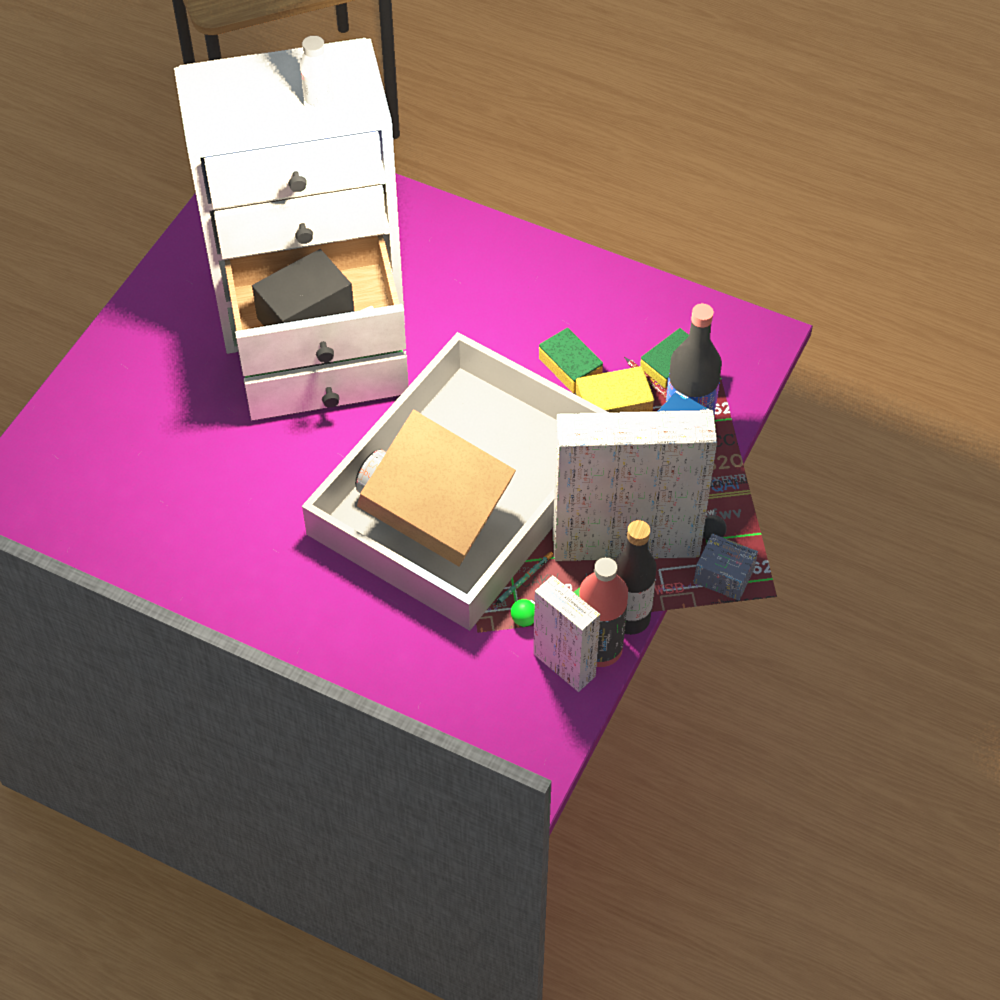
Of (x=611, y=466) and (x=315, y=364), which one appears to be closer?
(x=611, y=466)

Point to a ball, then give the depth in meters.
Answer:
(523, 612), 2.782 meters

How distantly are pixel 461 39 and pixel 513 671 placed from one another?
2288 mm

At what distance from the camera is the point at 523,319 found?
10.305 ft

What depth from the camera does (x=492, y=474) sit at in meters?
2.813

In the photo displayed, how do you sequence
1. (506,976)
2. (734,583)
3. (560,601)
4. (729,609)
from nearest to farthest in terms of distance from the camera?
(560,601) < (734,583) < (506,976) < (729,609)

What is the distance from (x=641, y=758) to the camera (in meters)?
3.528

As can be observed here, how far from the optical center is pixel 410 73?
4.548 metres

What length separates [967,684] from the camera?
3.614m

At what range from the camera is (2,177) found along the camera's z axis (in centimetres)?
436.0

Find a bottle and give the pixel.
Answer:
[637, 577]

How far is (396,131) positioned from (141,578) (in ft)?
6.050

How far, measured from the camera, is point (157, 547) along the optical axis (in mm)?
2891

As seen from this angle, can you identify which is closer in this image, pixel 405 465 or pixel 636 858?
pixel 405 465

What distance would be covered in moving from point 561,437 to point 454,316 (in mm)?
568

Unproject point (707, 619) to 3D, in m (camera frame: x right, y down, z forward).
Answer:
(0.398, 0.229, 3.696)

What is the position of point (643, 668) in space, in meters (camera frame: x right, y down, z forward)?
(0.271, 0.318, 3.635)

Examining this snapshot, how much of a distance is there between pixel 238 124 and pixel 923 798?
1726mm

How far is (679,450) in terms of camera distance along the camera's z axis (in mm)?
2652
